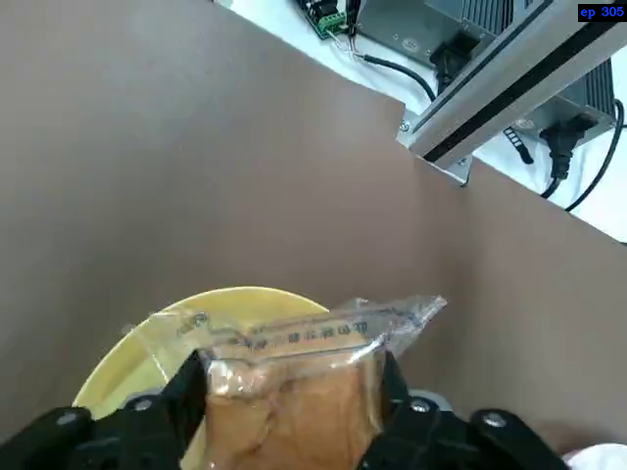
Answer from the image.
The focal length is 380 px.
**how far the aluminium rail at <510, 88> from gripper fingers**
210 mm

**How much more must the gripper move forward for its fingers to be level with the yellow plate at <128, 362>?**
46 mm

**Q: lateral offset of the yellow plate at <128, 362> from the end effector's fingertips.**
Left by 94 mm

